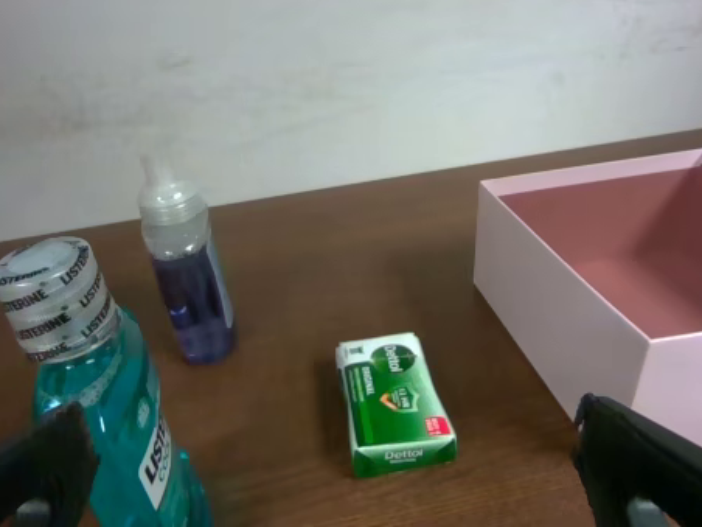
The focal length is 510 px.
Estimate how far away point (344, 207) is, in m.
0.58
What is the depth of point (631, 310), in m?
0.38
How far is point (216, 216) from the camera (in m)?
0.60
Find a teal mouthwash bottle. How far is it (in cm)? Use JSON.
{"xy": [78, 333], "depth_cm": 16.4}
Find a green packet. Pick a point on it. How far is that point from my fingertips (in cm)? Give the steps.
Where the fingertips would meet: at (334, 426), depth: about 9.5 cm
Green packet: at (403, 436), depth: about 26.8 cm
Ahead = object depth - fingertip depth = 26.8 - 9.5 = 17.3 cm
Right of the fingertips: about 3.4 cm
Down from the fingertips: about 6.6 cm
Distance = sqrt(ahead^2 + right^2 + down^2) = sqrt(17.3^2 + 3.4^2 + 6.6^2) = 18.8 cm
